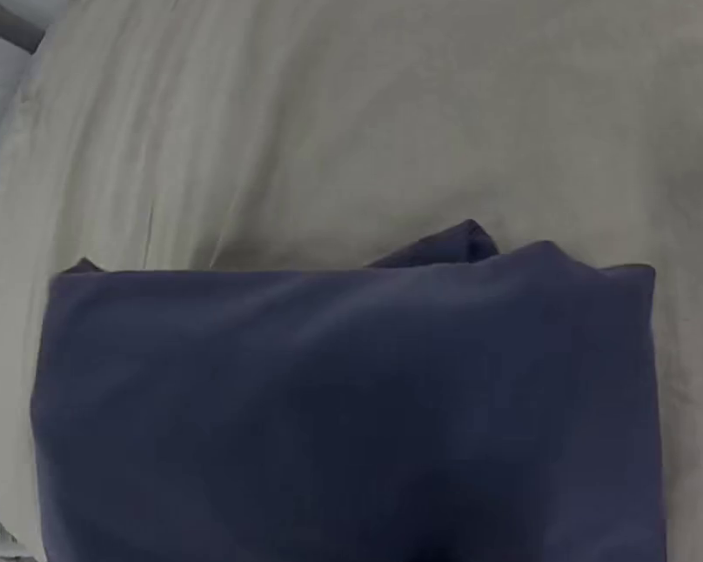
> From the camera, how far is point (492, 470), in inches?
It's about 4 inches away.
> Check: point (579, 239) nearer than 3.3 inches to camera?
No.
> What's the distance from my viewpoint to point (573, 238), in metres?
0.12 metres or so.
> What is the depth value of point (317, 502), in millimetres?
I'd estimate 109 millimetres.
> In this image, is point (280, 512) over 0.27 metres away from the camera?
No.
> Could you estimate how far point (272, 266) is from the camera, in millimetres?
About 190 millimetres from the camera.
